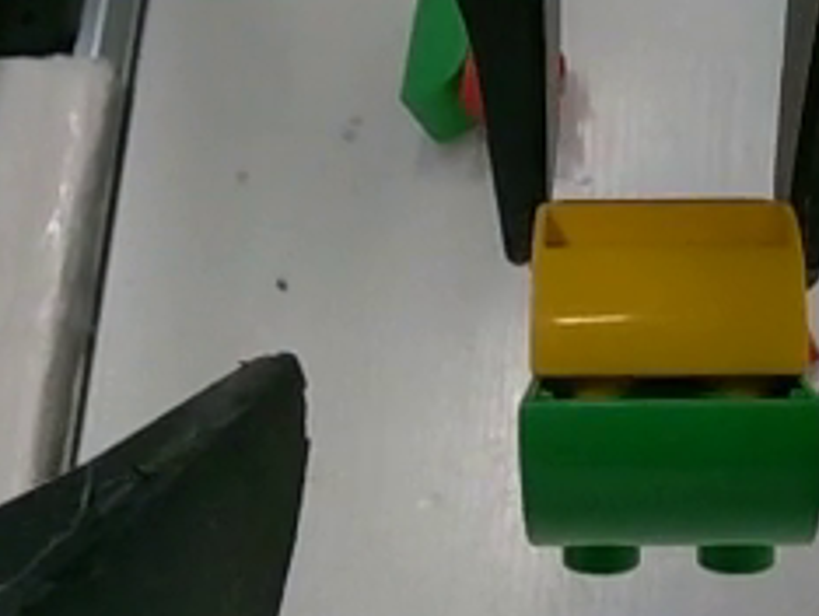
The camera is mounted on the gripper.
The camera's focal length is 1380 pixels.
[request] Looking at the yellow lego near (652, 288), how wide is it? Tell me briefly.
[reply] About 3.1 centimeters across.
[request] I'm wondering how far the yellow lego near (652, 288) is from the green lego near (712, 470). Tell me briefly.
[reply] About 2.4 centimeters, straight-line.
